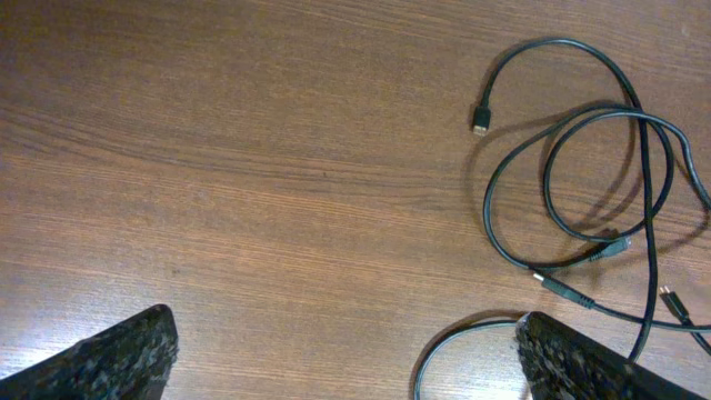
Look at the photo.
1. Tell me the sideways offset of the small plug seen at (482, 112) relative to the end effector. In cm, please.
Close to 12.4 centimetres right.
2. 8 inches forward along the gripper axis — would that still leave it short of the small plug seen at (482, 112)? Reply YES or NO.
YES
